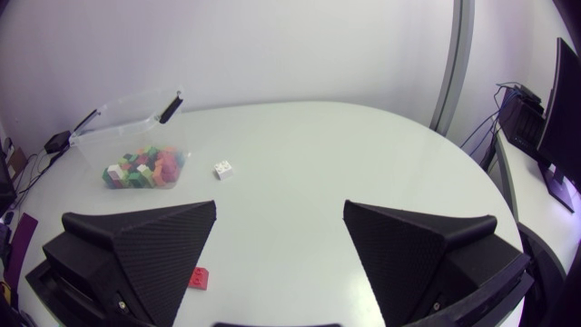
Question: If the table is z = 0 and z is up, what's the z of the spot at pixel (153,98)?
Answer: 159 millimeters.

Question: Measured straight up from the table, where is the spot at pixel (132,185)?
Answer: 15 millimeters.

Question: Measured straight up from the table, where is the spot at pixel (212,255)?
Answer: 0 millimeters.

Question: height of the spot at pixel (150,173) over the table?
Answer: 52 millimeters.

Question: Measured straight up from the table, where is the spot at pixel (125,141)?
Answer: 144 millimeters.

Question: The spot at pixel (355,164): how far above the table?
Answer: 0 millimeters.

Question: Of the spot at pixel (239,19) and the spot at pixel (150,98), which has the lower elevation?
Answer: The spot at pixel (150,98).

